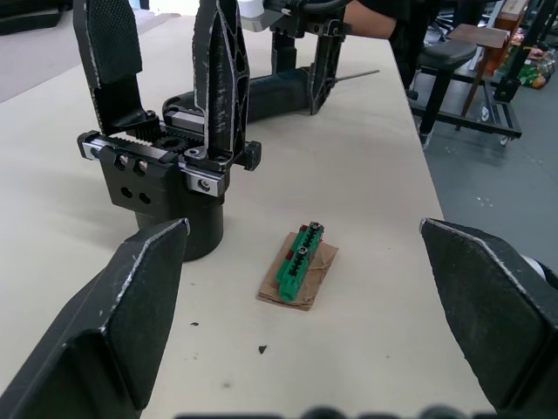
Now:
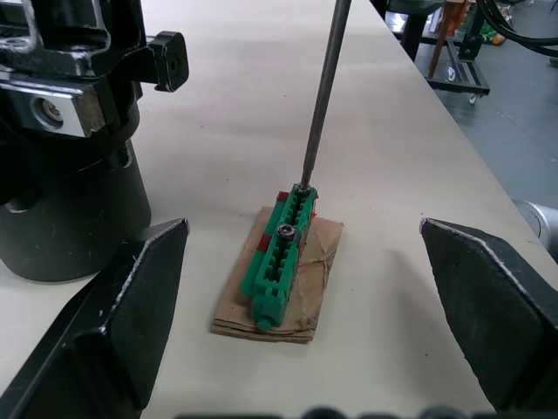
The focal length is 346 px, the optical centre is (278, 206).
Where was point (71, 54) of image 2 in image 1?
[219, 163]
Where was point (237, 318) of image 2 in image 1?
[271, 293]
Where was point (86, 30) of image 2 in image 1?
[224, 151]
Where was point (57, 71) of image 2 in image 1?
[211, 168]
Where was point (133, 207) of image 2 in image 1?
[218, 225]
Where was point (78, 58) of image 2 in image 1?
[221, 165]
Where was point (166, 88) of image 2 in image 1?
[250, 169]
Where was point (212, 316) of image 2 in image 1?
[258, 291]
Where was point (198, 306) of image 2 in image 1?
[250, 285]
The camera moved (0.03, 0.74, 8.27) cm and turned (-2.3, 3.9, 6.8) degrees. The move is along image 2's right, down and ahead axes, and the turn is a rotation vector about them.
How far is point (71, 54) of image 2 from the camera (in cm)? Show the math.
Same point in image 1: (219, 163)
Lens distortion: small
With the camera's turn undone = (219, 163) rotated by (2.3, -3.9, -6.8) degrees = (188, 157)
Disparity in x = 188 - 71 = 117 px
Pixels from centre = 188 - 278 = -90 px
Depth = (focal length * move right - pixels from centre * move ahead) / disparity = (346 * 0.03 - (-90) * 8.27) / 117 = (10.38 - (-744.3)) / 117 = 754.68 / 117 = 6.5 cm
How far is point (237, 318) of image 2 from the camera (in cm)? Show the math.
Same point in image 1: (271, 293)
Lens distortion: small
With the camera's turn undone = (271, 293) rotated by (2.3, -3.9, -6.8) degrees = (257, 280)
Disparity in y = 280 - 318 = -38 px
Pixels from centre = 280 - 206 = 74 px
Depth = (focal length * move down - pixels from centre * move ahead) / disparity = (346 * 0.74 - 74 * 8.27) / (-38) = (256.04 - 611.98) / (-38) = -355.94 / (-38) = 9.4 cm
